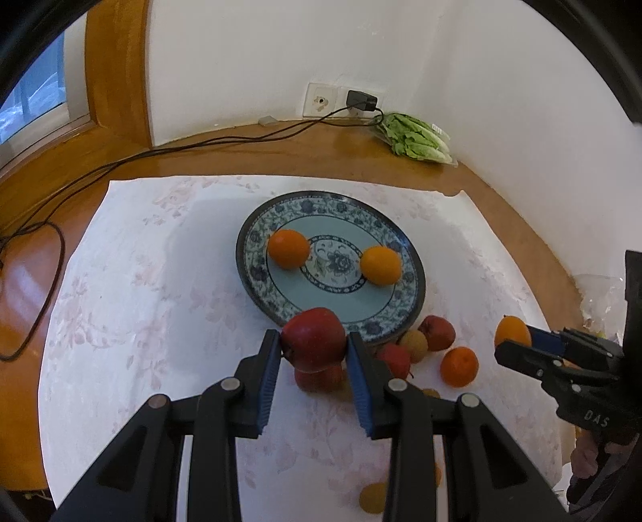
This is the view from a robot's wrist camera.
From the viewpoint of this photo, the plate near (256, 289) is 18.2 centimetres away.
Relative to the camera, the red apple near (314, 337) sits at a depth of 10.9 centimetres.
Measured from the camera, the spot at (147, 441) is 4.7 centimetres away.
